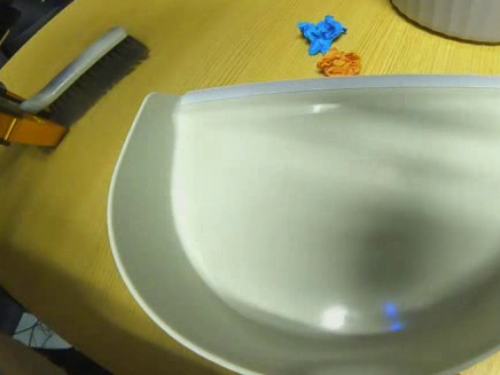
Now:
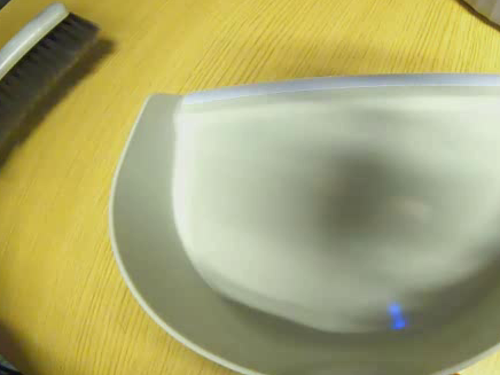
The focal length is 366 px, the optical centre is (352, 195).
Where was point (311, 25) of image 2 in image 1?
hidden
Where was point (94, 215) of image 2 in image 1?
hidden
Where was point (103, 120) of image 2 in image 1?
hidden
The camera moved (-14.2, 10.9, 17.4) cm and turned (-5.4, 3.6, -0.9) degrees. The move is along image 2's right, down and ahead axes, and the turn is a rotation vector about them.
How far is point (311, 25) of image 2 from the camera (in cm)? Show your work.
In image 1: hidden, so can't triangulate
Depth: about 24.9 cm
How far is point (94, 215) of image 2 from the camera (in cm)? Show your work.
In image 1: hidden, so can't triangulate
Depth: about 20.1 cm
